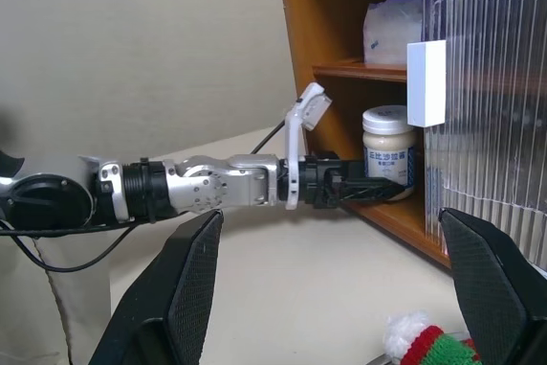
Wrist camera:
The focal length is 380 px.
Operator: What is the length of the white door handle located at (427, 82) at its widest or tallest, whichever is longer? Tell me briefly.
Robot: around 57 millimeters
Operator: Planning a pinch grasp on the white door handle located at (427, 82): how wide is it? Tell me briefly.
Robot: Just about 27 millimeters.
